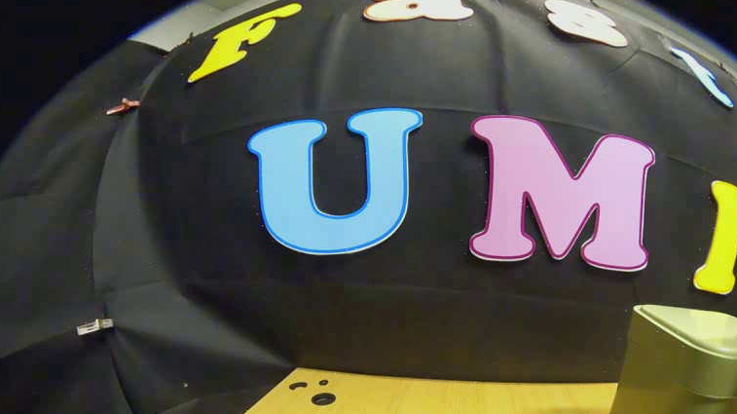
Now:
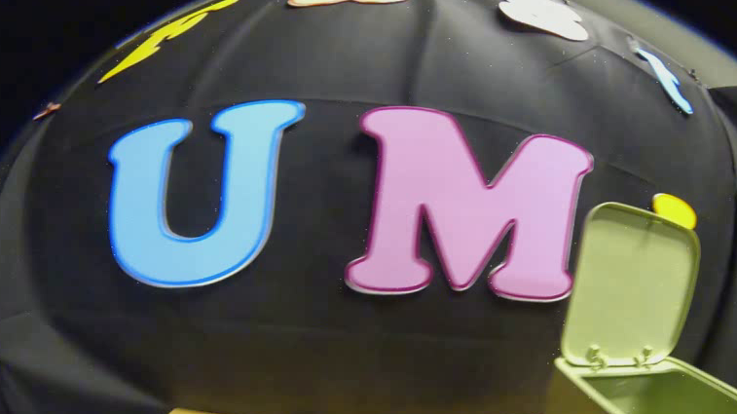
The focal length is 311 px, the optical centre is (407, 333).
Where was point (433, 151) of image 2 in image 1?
[530, 151]
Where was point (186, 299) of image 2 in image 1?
[331, 265]
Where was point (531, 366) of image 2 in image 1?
[616, 329]
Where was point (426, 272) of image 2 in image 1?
[531, 244]
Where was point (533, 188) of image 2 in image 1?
[609, 179]
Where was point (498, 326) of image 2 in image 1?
[590, 291]
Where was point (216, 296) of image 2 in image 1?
[358, 263]
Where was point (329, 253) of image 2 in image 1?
[452, 229]
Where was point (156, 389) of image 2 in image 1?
[283, 349]
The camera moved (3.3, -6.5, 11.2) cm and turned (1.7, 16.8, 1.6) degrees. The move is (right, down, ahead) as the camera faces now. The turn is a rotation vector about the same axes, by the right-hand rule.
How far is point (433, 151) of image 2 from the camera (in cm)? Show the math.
In image 1: (530, 151)
Lens distortion: too large to triangulate
Estimated depth ≈ 34.6 cm
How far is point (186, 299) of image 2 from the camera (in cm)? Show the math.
In image 1: (331, 265)
Lens distortion: too large to triangulate
Estimated depth ≈ 39.2 cm
